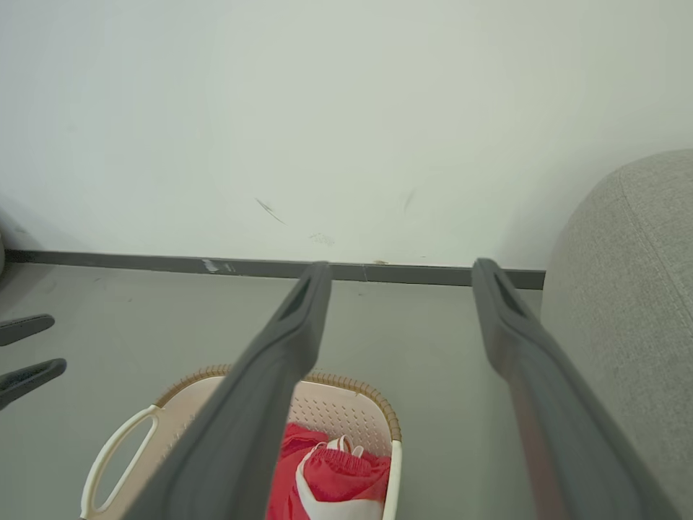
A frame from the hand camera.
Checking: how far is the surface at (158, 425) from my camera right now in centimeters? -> 41.3
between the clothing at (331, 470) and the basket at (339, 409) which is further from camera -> basket
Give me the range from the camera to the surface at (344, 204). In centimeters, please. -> 58.4
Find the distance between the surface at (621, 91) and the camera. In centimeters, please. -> 35.6
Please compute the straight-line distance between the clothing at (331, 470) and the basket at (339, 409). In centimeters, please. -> 12.6
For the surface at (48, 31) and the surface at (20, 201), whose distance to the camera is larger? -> surface at (20, 201)
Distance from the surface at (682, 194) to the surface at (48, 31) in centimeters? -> 76.4
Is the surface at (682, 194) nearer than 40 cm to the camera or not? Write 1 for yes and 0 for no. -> 1
